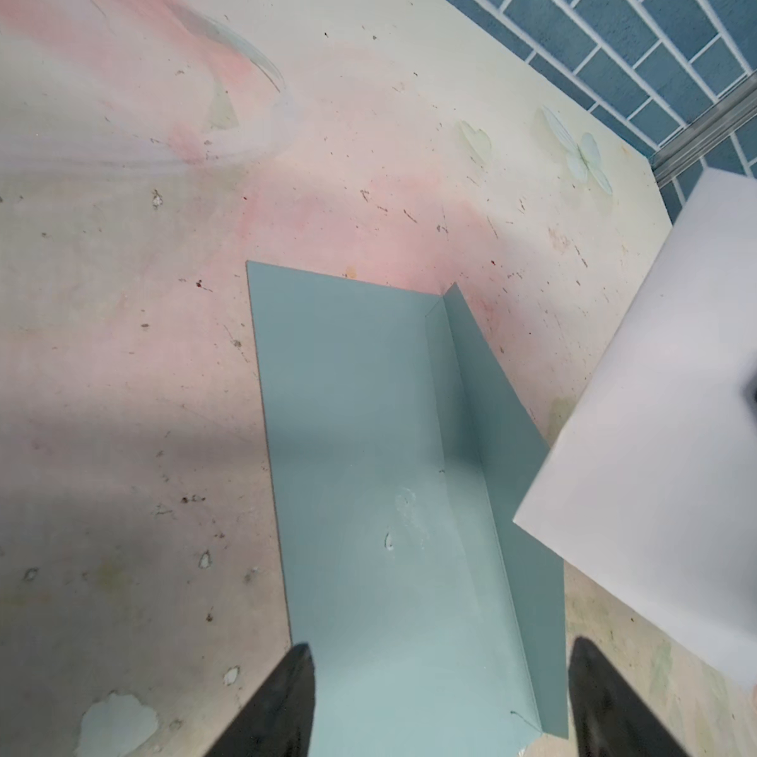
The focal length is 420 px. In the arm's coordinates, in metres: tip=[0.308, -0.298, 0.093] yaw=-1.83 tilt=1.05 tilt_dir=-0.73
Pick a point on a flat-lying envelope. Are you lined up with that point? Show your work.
Flat-lying envelope: at (667, 498)
Spot straight below the gripper: (293, 645)
Gap right in the picture: about 0.079 m
Gap up in the picture: about 0.041 m
Picture right, in the arm's axes = (cos(yaw), sin(yaw)) = (cos(-1.83), sin(-1.83)) = (-0.256, -0.967)
Picture up, in the arm's axes = (-sin(yaw), cos(yaw)) = (0.967, -0.256)
Move = gap right * picture right + gap up * picture up = 0.079 * (-0.256, -0.967) + 0.041 * (0.967, -0.256) = (0.019, -0.087) m
Target = tip + move = (0.308, -0.298) + (0.019, -0.087) = (0.327, -0.385) m
Length of the move = sqrt(0.019^2 + (-0.087)^2) = 0.089 m
Lined up (within 0.02 m)? 0.089 >= 0.02, so no
